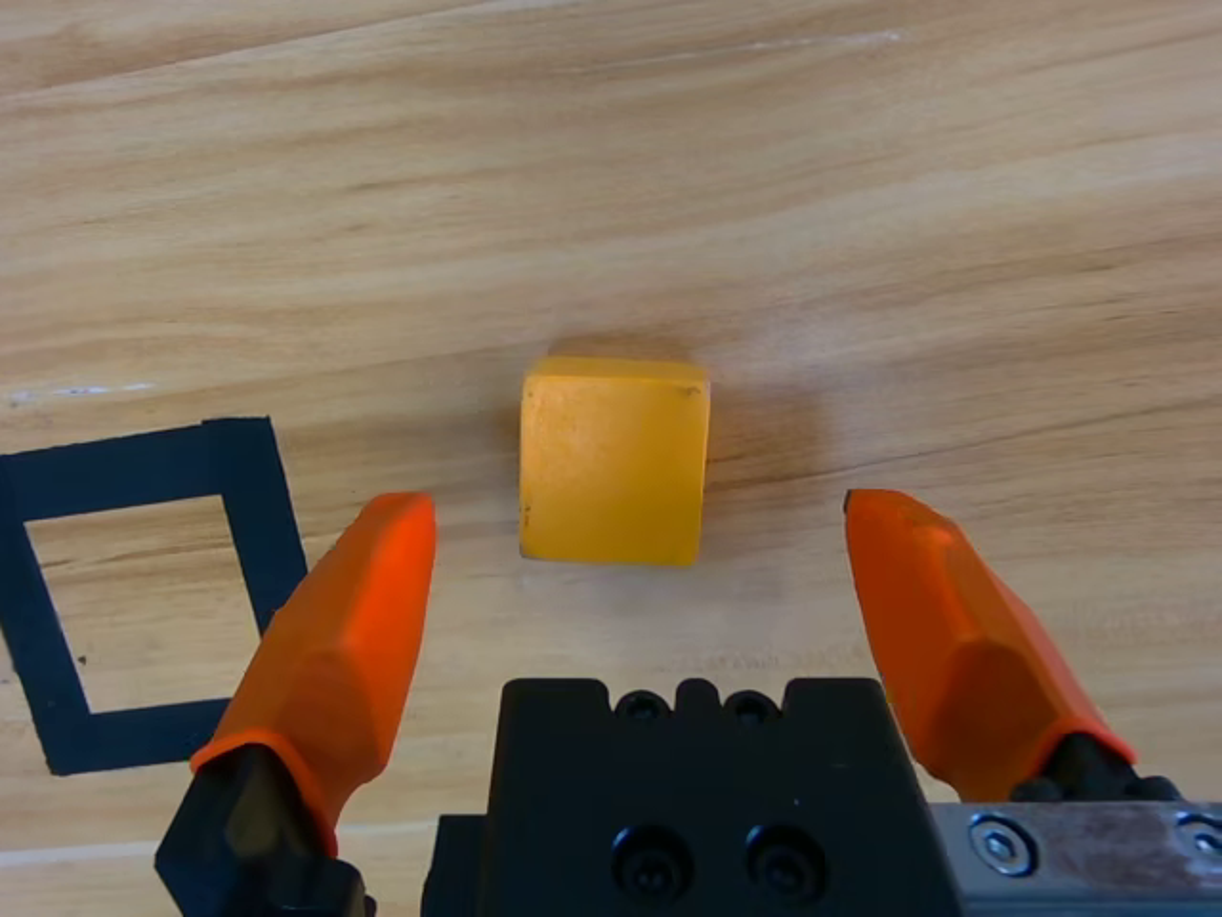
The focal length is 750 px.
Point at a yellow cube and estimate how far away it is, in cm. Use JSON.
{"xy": [613, 428], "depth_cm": 15.4}
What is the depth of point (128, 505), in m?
0.21
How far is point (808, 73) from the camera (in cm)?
16.9
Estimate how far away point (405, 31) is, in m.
0.17
